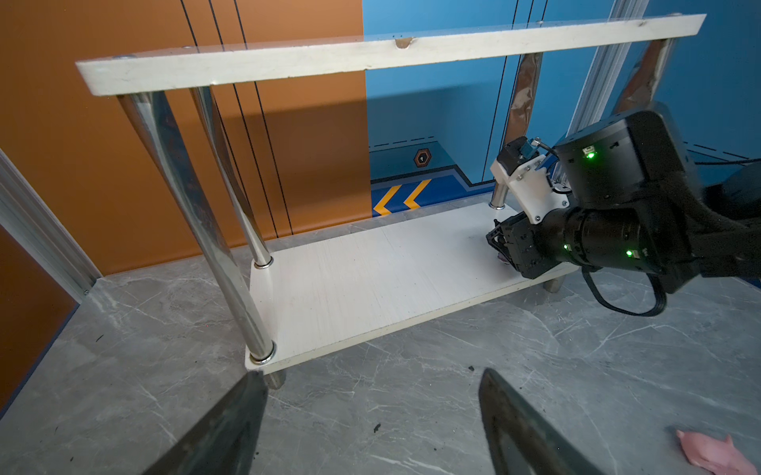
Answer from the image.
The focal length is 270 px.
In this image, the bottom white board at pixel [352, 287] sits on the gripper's left.
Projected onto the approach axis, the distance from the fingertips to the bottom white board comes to twenty-six centimetres.
